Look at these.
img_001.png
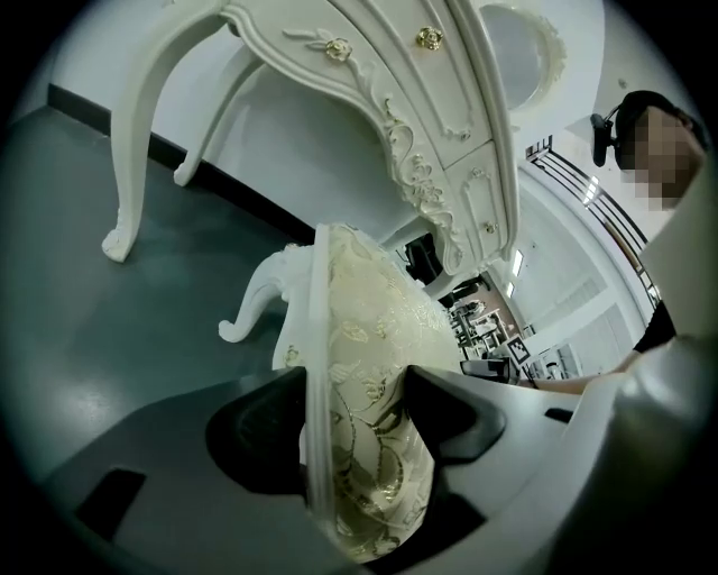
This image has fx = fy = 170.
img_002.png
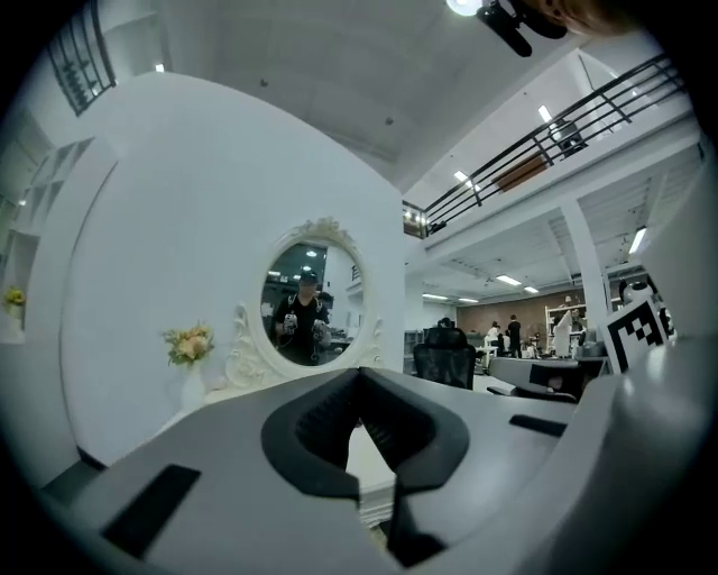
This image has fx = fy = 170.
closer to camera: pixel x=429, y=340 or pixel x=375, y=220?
Between pixel x=429, y=340 and pixel x=375, y=220, the one more in the foreground is pixel x=375, y=220.

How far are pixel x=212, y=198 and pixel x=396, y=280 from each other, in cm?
The vector from pixel x=212, y=198 to pixel x=396, y=280 has a length of 101.1 centimetres.

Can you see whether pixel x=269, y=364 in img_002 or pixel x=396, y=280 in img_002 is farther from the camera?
Between pixel x=269, y=364 in img_002 and pixel x=396, y=280 in img_002, the greater distance from the camera belongs to pixel x=396, y=280 in img_002.

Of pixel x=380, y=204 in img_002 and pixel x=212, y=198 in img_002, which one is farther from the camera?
Comparing pixel x=212, y=198 in img_002 with pixel x=380, y=204 in img_002, the object at greater depth is pixel x=380, y=204 in img_002.

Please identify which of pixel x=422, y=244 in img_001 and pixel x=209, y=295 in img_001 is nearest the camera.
Comparing pixel x=422, y=244 in img_001 with pixel x=209, y=295 in img_001, the nearer to the camera is pixel x=209, y=295 in img_001.

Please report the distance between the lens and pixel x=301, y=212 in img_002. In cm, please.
Pixel x=301, y=212 in img_002 appears at a camera distance of 75.7 centimetres.

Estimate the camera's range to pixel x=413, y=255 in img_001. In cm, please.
Pixel x=413, y=255 in img_001 has a depth from the camera of 106.5 centimetres.

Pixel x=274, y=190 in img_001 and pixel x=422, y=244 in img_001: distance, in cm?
The distance from pixel x=274, y=190 in img_001 to pixel x=422, y=244 in img_001 is 81.4 centimetres.

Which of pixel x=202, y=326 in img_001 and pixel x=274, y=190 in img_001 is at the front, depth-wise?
Between pixel x=202, y=326 in img_001 and pixel x=274, y=190 in img_001, the lens is nearest to pixel x=202, y=326 in img_001.

